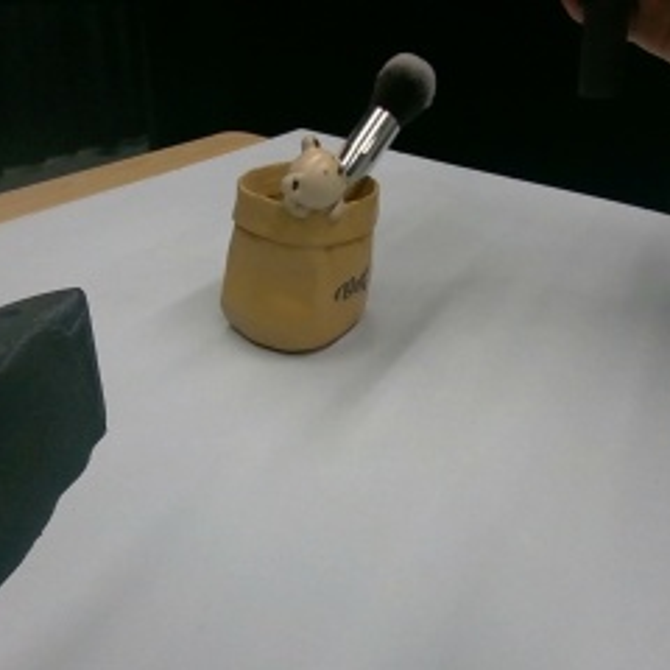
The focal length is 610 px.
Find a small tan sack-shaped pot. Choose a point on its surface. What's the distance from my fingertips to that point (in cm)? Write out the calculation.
Where the fingertips would meet: at (384, 309), depth ≈ 10.8 cm
Small tan sack-shaped pot: at (297, 258), depth ≈ 28.9 cm
Forward = object depth - fingertip depth = 28.9 - 10.8 = 18.1 cm
Right of the fingertips ≈ -3.3 cm
Down from the fingertips ≈ -3.2 cm
Straight-line distance = √(forward² + right² + down²) = √(18.1² + (-3.3)² + (-3.2)²) = 18.7 cm
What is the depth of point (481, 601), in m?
0.202
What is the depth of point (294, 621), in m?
0.190
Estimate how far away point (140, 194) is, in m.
0.490
